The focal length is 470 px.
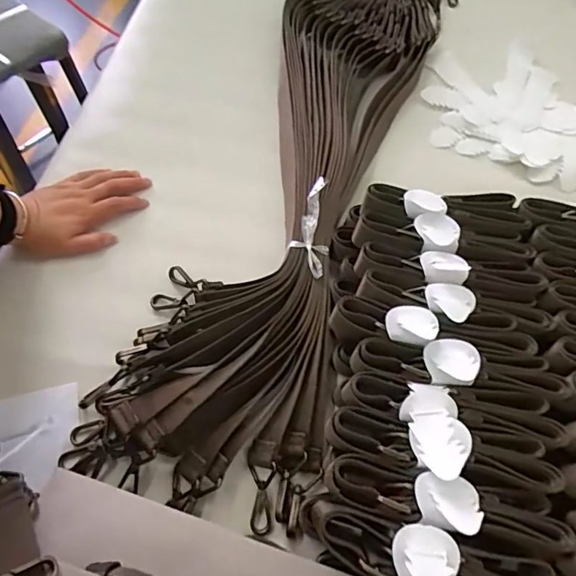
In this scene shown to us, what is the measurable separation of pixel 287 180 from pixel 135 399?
324mm

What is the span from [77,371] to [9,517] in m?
0.144

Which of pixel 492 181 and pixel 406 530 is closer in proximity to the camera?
pixel 406 530

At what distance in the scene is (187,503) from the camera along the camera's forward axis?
0.429 meters

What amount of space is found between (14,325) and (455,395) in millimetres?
454

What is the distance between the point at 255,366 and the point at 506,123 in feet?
1.790

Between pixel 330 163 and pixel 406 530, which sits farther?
pixel 330 163

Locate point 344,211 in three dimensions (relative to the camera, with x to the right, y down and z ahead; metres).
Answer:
(0.072, -0.098, 0.590)

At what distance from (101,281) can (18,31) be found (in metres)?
0.843

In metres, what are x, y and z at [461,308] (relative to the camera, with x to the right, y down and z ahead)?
(0.171, 0.019, 0.464)

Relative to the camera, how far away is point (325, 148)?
637mm

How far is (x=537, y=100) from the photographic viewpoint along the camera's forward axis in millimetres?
745

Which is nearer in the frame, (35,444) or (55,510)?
(55,510)

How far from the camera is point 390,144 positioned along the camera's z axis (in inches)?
26.92

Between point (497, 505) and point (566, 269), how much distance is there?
265 mm

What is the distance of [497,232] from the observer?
0.533 metres

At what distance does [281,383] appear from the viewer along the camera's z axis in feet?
1.569

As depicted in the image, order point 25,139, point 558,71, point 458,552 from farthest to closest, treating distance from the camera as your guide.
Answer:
point 25,139 > point 558,71 > point 458,552

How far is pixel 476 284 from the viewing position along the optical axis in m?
0.493

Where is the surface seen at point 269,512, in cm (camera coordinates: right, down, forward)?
(-1.8, 20.5, 44.0)

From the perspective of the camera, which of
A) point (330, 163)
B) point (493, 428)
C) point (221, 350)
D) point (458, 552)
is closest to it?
point (458, 552)

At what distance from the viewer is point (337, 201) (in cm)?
58.6

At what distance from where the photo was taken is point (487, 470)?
409 mm
